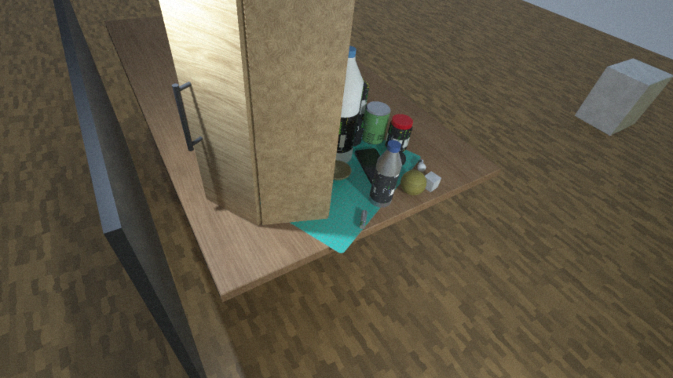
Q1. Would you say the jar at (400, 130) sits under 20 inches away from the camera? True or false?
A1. false

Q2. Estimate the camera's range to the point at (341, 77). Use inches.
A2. Approximately 23.1 inches.

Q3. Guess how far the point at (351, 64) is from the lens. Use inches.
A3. 32.0 inches, roughly.

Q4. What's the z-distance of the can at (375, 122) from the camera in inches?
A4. About 39.8 inches.

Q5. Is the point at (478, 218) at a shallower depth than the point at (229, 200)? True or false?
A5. false

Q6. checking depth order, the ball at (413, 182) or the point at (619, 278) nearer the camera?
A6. Looks like the ball at (413, 182).

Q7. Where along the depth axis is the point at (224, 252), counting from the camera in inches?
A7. It's 29.5 inches away.

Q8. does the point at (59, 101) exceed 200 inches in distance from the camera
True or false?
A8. false

